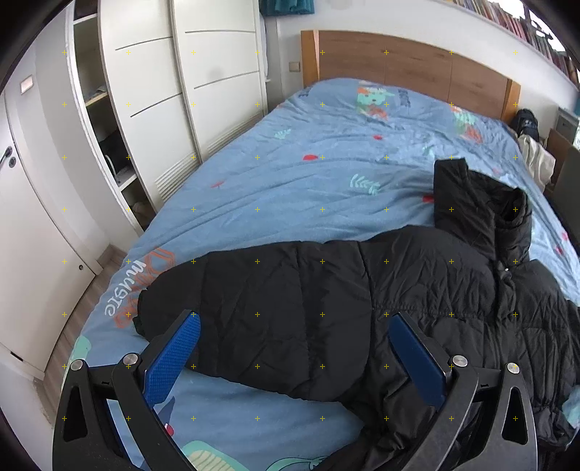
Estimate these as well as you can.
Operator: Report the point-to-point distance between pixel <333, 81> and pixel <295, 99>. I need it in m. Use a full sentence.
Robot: Taking depth into account, pixel <333, 81> and pixel <295, 99> are 0.317 m apart.
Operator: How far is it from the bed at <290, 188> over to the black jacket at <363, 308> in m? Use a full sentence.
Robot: The distance separating the bed at <290, 188> and the black jacket at <363, 308> is roughly 0.330 m.
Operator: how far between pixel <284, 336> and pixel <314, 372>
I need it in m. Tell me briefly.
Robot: Between pixel <284, 336> and pixel <314, 372>, the distance is 0.055 m.
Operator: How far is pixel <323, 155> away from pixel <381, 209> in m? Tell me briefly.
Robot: Between pixel <323, 155> and pixel <381, 209>, the distance is 0.273 m.
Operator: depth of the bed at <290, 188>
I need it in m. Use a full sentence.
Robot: Along the camera's viewing axis, the bed at <290, 188> is 0.498 m out.
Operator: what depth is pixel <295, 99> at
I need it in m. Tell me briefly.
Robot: Along the camera's viewing axis, pixel <295, 99> is 1.036 m out.
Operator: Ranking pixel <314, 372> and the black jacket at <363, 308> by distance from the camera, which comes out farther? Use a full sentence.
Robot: Of the pair pixel <314, 372> and the black jacket at <363, 308>, the one farther out is the black jacket at <363, 308>.
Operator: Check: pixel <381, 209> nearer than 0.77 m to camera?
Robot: yes
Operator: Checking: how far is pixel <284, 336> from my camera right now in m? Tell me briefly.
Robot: The image puts pixel <284, 336> at a depth of 0.244 m.
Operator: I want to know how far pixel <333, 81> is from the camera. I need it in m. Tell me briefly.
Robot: The depth of pixel <333, 81> is 1.088 m.
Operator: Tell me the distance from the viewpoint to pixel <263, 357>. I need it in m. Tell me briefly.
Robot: The image puts pixel <263, 357> at a depth of 0.230 m.
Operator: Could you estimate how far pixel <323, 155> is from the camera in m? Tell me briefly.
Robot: The camera is separated from pixel <323, 155> by 0.609 m.
